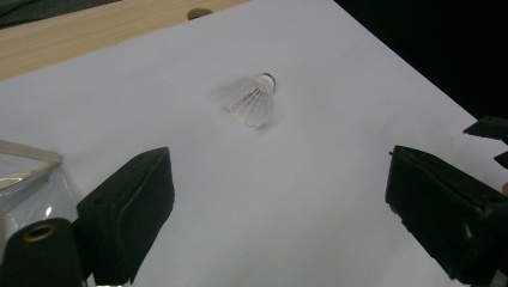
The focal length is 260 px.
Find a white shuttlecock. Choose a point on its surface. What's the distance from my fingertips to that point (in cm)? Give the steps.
Where the fingertips would meet: at (276, 160), depth ≈ 11.4 cm
White shuttlecock: at (249, 105), depth ≈ 34.3 cm
Forward = object depth - fingertip depth = 34.3 - 11.4 = 22.9 cm
Right of the fingertips ≈ -1.6 cm
Down from the fingertips ≈ -5.7 cm
Total distance = √(forward² + right² + down²) = √(22.9² + (-1.6)² + (-5.7)²) = 23.7 cm
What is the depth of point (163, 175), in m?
0.084
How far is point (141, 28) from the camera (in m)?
0.388
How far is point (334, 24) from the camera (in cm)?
46.8
